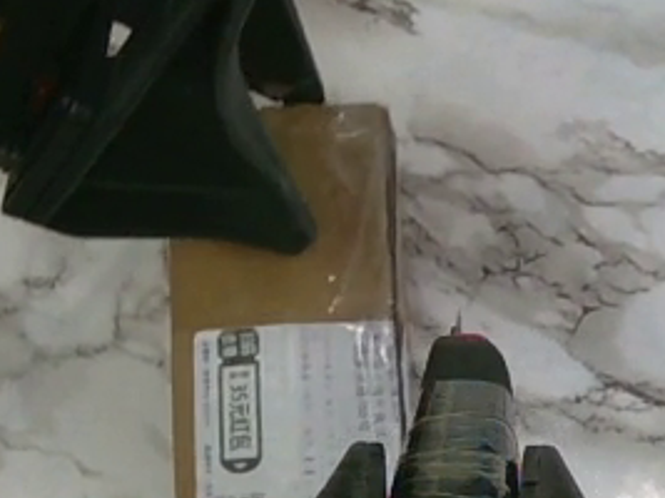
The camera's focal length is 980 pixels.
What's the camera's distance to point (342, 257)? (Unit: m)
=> 0.320
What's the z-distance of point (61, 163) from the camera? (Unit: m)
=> 0.249
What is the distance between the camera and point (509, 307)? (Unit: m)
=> 0.378
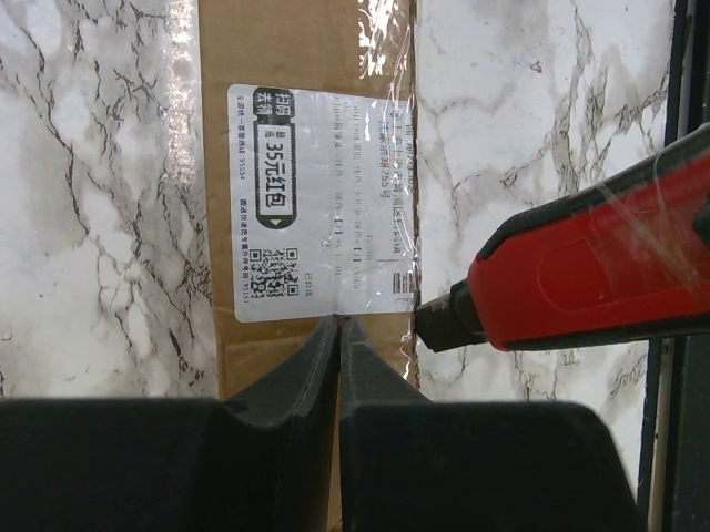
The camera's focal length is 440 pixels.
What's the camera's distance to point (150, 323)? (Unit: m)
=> 0.197
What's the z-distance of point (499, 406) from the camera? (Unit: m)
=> 0.033
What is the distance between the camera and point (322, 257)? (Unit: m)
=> 0.147
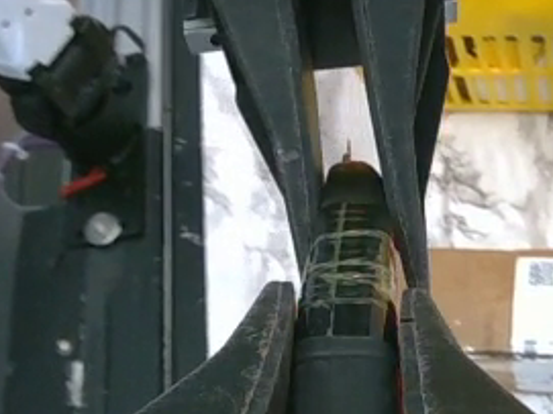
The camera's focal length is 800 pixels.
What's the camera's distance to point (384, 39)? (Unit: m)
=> 0.176
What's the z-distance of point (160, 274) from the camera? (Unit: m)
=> 0.657
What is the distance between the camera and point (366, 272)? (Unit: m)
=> 0.152
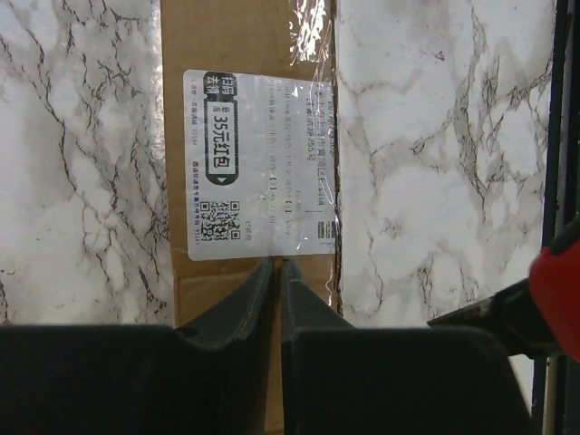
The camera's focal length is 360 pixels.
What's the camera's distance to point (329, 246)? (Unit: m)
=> 0.156
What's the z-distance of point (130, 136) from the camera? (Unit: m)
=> 0.200
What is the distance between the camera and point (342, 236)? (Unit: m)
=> 0.238
